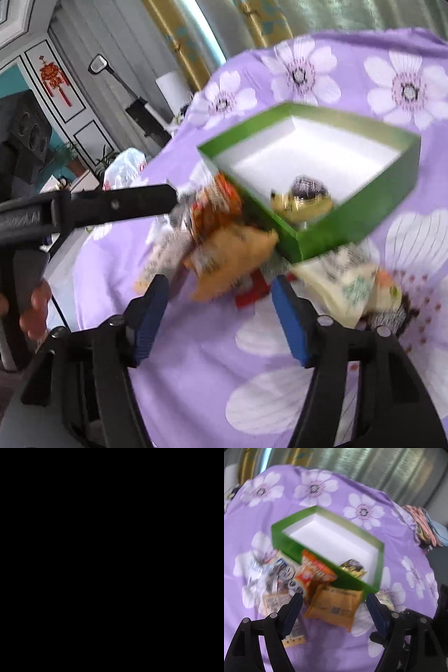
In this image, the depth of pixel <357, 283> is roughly 11 centimeters.
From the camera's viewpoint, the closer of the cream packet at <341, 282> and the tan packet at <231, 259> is the cream packet.
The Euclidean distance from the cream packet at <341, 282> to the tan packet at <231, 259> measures 8 centimeters.
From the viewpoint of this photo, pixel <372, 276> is 12 centimeters away.
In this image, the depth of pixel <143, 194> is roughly 11 centimeters.
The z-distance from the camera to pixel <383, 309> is 12 centimeters.
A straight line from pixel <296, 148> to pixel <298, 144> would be 2 centimeters long.
